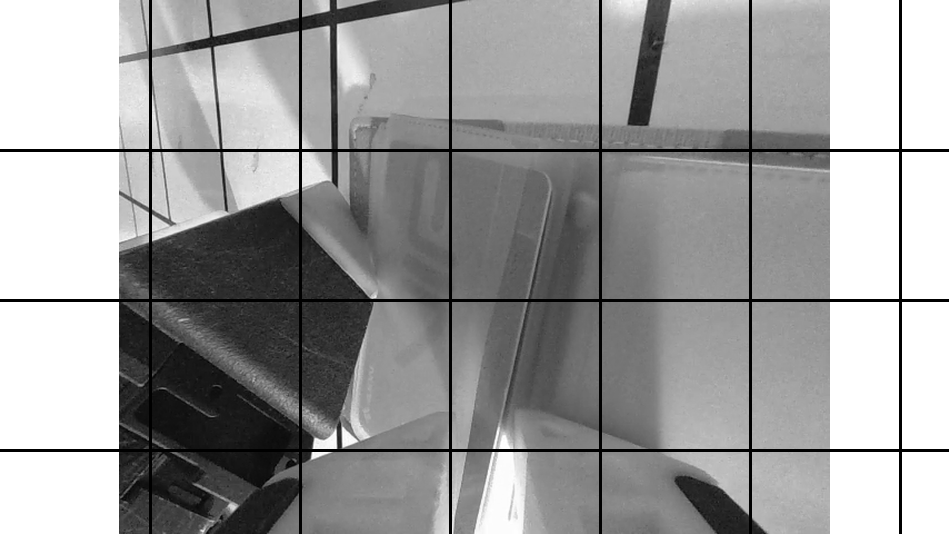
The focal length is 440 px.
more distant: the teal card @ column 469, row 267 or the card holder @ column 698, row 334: the teal card
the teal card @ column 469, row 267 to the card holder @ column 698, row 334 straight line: 5.0 centimeters
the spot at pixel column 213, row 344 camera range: 8.7 centimeters
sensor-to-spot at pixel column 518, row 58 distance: 9.2 centimeters
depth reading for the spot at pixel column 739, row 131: 6.8 centimeters
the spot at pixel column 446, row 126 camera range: 10.3 centimeters
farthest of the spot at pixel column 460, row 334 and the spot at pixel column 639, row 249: the spot at pixel column 460, row 334
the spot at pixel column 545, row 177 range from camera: 8.6 centimeters
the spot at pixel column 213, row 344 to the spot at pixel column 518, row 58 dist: 8.5 centimeters
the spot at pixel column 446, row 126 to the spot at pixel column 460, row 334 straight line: 5.0 centimeters
